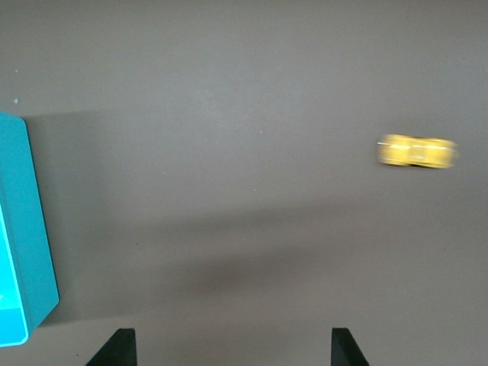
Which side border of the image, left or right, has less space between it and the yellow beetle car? right
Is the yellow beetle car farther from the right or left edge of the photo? left
